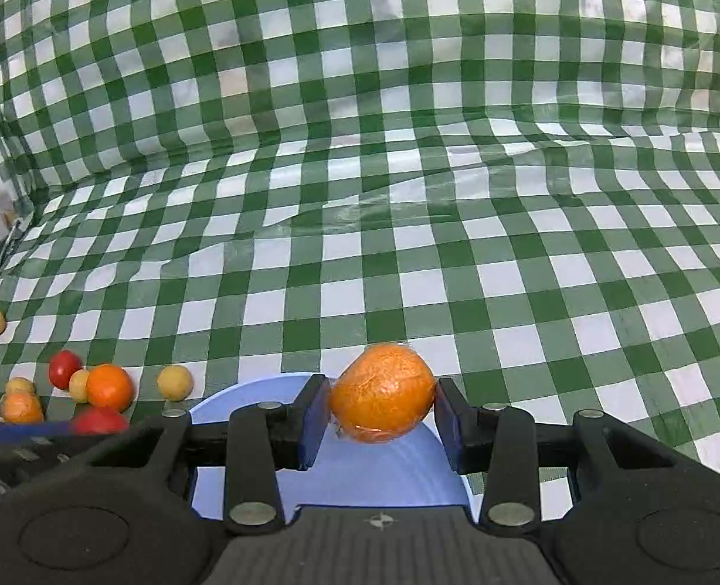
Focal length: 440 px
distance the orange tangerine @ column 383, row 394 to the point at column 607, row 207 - 35 centimetres.
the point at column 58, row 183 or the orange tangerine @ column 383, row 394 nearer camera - The orange tangerine @ column 383, row 394.
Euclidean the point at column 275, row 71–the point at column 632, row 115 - 45 centimetres.
